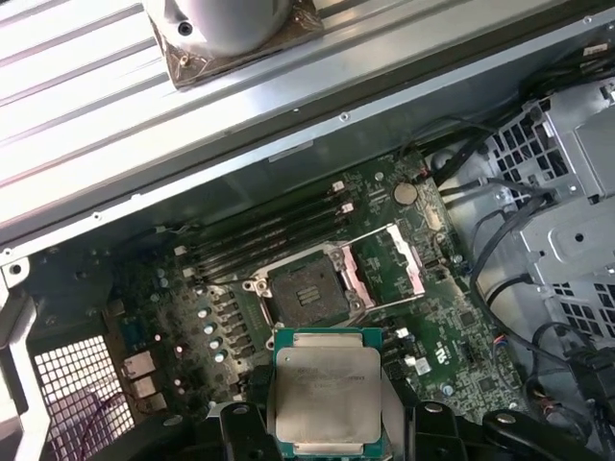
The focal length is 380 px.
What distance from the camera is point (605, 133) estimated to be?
0.853 feet

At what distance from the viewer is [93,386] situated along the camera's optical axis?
26.8 centimetres

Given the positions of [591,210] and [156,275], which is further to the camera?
[156,275]

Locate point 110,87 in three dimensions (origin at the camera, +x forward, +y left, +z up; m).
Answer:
(0.382, 0.197, 0.149)

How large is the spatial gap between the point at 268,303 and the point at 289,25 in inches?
10.46

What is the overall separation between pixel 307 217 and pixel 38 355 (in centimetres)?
21.8

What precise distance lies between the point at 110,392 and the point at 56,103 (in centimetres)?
28.9

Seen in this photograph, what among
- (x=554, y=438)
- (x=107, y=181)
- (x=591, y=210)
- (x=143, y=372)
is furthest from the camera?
(x=107, y=181)

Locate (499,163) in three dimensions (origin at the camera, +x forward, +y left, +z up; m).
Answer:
(0.346, -0.177, 0.065)

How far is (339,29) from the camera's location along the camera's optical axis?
1.245 ft

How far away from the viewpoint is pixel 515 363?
0.341 metres

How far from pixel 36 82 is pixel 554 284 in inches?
21.06

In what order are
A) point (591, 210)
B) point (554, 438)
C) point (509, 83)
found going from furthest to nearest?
1. point (509, 83)
2. point (591, 210)
3. point (554, 438)

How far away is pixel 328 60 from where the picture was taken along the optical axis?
0.376 metres

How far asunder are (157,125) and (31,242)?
21.4 cm

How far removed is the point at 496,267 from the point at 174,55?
36.8cm

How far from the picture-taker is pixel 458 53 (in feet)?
0.647

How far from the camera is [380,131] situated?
273mm

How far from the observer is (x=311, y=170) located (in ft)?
1.009

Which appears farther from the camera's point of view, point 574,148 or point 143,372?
point 143,372

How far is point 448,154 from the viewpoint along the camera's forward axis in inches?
14.17

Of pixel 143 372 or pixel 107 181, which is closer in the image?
pixel 143 372

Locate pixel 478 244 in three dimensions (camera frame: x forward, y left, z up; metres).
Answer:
(0.351, -0.160, -0.009)
